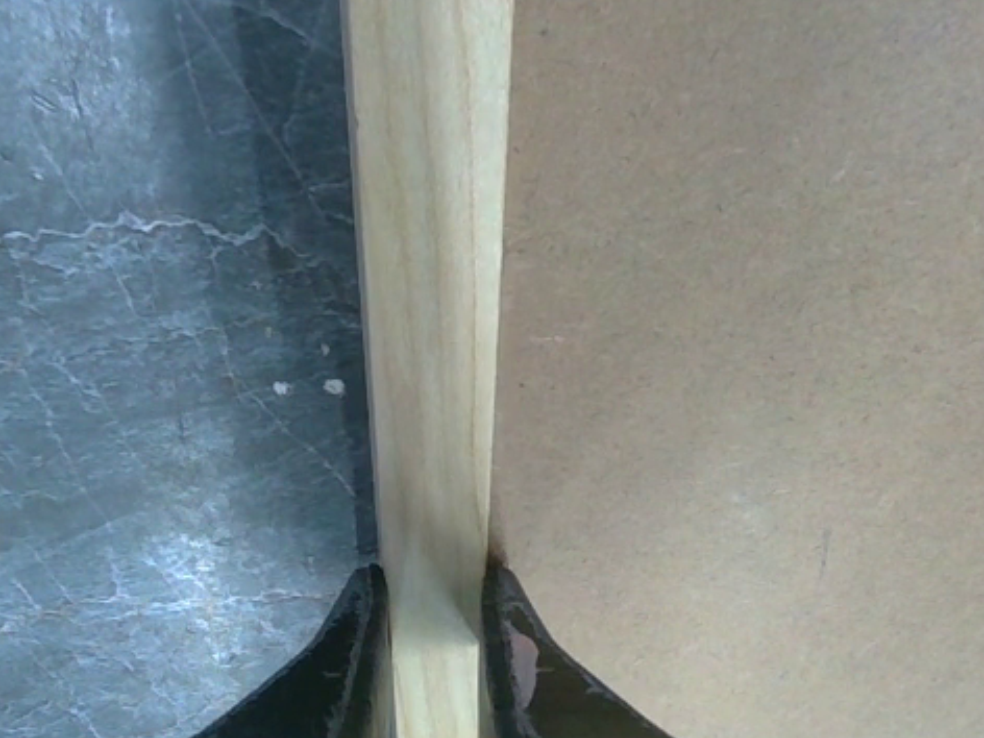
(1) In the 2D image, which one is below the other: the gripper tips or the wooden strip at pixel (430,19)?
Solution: the gripper tips
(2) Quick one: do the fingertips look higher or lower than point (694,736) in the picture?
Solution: higher
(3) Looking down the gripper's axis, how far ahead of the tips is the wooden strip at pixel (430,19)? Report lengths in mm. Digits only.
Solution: 14
